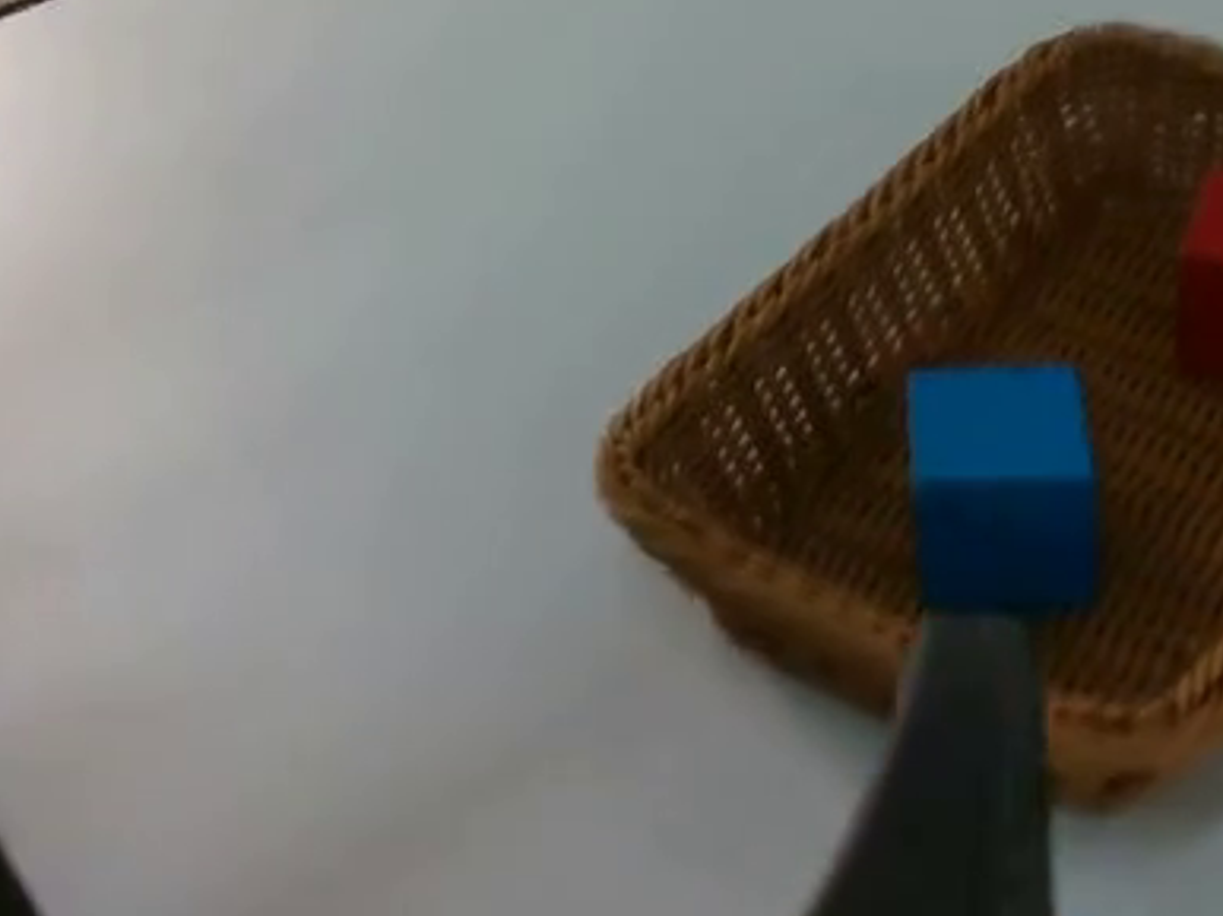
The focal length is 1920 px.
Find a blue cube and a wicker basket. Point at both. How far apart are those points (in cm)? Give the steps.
Blue cube: pixel (1005, 489), depth ≈ 52.2 cm
Wicker basket: pixel (1018, 242), depth ≈ 67.6 cm
Gap in the image plane ≈ 6.8 cm
Depth gap = 67.6 − 52.2 = 15.4 cm
Straight-line distance = √(gap in the image plane² + depth gap²) = √(6.8² + 15.4²) = 16.8 cm
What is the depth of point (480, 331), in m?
0.683
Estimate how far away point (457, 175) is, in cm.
76.2
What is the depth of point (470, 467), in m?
0.628
